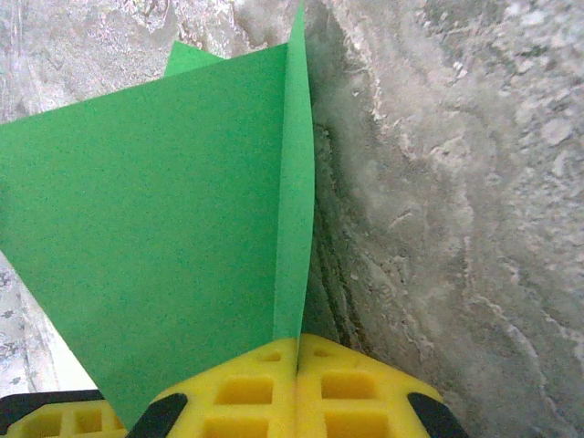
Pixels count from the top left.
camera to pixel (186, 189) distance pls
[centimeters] 8.4 centimeters
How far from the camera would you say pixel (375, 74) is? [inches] 3.1 inches
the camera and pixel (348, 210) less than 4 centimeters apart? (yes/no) no
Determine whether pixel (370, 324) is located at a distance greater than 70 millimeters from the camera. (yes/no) yes
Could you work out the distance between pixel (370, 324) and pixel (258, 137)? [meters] 0.054 meters
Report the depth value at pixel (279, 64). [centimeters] 8.8 centimeters
